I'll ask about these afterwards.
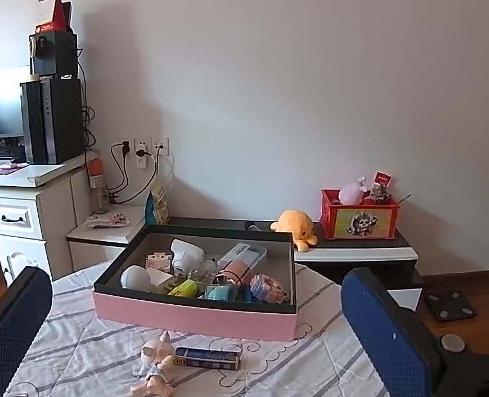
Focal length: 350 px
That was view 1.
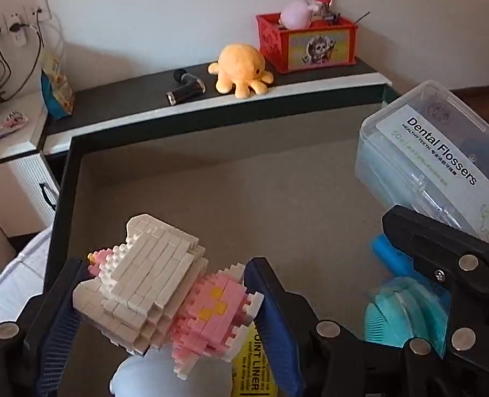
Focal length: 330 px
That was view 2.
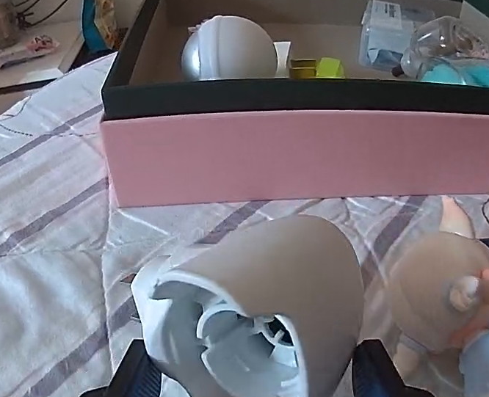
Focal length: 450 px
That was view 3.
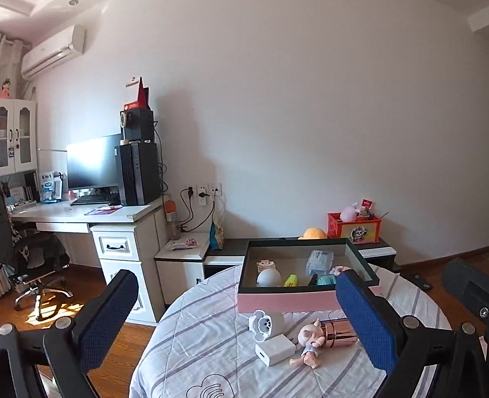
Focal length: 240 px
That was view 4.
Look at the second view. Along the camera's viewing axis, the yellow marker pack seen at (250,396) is 0.14 meters out.
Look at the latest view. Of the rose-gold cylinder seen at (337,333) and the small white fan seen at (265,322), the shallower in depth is the rose-gold cylinder.
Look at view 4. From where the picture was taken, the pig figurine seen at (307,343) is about 0.30 meters away.
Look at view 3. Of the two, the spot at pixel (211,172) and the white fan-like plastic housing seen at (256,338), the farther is the spot at pixel (211,172).
